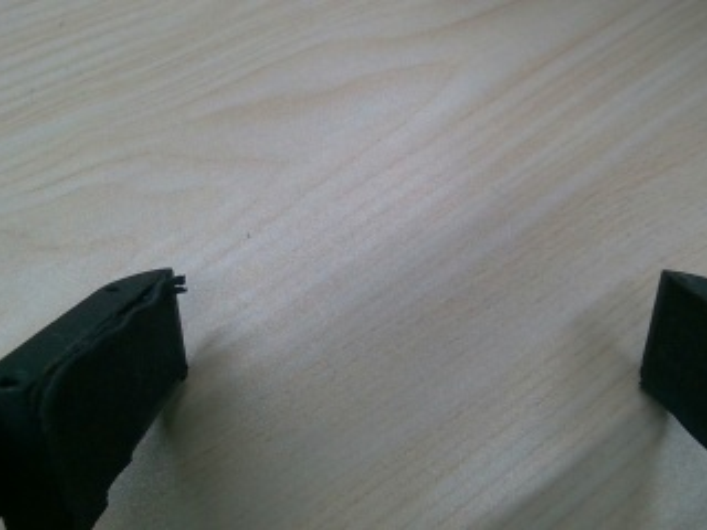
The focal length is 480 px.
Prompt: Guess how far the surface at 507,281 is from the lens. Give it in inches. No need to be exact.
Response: Approximately 4 inches.

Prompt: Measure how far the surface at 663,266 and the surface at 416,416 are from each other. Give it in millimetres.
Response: Around 65 millimetres.

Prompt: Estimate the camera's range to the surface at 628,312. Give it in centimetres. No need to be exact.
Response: Around 10 centimetres.

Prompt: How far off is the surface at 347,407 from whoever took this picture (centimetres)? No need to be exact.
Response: The camera is 9 centimetres from the surface at 347,407.

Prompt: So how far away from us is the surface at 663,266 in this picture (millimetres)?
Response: The camera is 104 millimetres from the surface at 663,266.

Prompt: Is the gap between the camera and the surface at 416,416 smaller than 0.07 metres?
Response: No.

